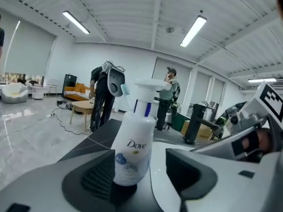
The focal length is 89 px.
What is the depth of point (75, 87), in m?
3.344
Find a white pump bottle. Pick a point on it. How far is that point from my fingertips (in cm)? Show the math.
Where the fingertips would meet: pixel (145, 148), depth ≈ 11.0 cm
White pump bottle: pixel (133, 139), depth ≈ 10.5 cm
Ahead = object depth - fingertip depth = 10.5 - 11.0 = -0.5 cm
Right of the fingertips ≈ -1.5 cm
Down from the fingertips ≈ -1.4 cm
Straight-line distance = sqrt(ahead^2 + right^2 + down^2) = sqrt((-0.5)^2 + (-1.5)^2 + (-1.4)^2) = 2.1 cm
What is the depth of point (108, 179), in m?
0.069
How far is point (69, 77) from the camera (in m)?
3.150
